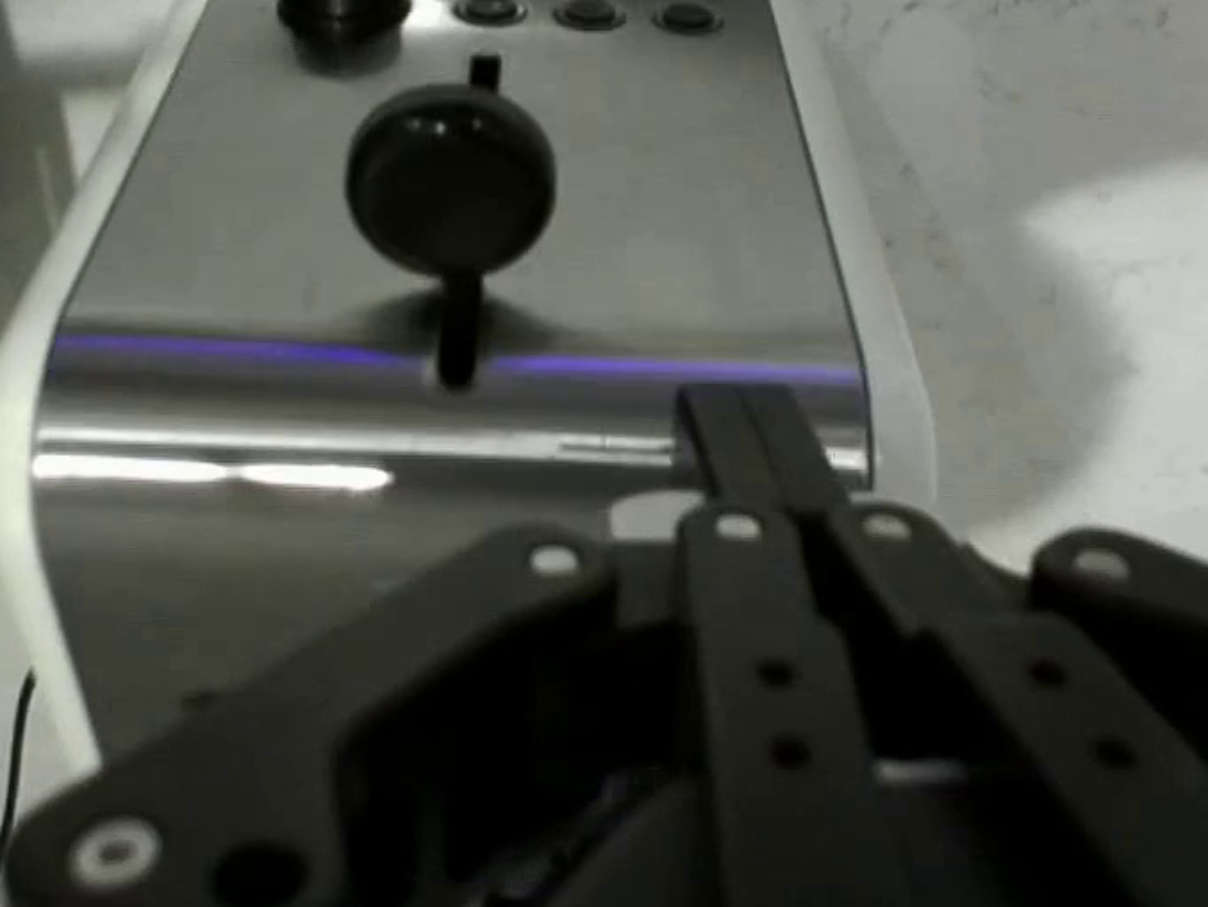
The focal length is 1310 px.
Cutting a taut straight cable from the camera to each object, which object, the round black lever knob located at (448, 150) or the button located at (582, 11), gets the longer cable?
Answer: the button
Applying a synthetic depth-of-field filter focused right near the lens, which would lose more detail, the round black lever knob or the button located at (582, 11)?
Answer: the button
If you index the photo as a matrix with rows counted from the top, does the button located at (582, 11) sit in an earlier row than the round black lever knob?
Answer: yes
